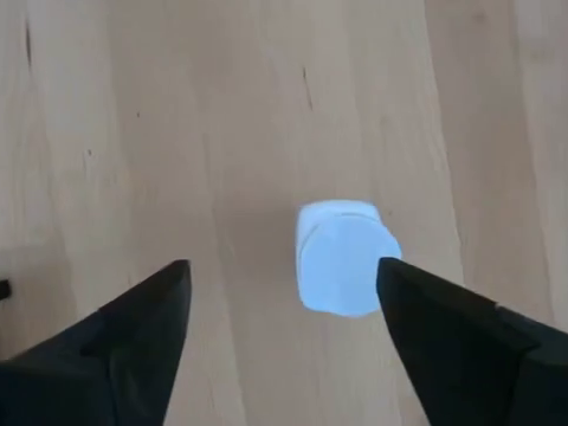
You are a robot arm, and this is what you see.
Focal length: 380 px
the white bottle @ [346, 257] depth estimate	147 millimetres
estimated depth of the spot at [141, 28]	224 millimetres
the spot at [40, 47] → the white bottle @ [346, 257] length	224 millimetres
